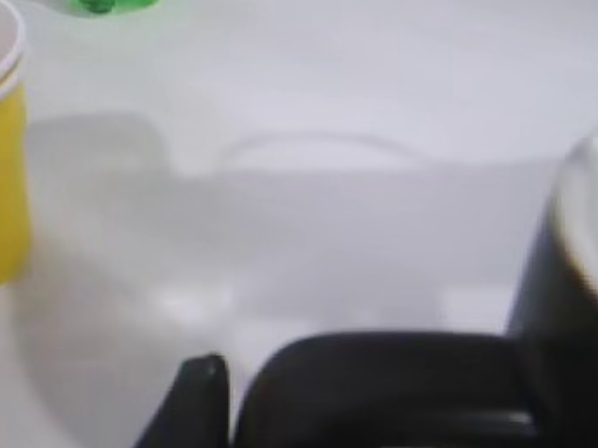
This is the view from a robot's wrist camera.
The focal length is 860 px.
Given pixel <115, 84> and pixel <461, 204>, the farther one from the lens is pixel <115, 84>.
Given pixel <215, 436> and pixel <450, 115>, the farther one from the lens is pixel <450, 115>.
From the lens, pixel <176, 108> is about 0.358 m away.
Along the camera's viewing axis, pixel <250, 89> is 0.369 m out.
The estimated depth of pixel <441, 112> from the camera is 0.359 m.
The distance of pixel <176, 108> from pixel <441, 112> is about 0.110 m.
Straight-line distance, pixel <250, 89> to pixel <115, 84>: 0.059 m.
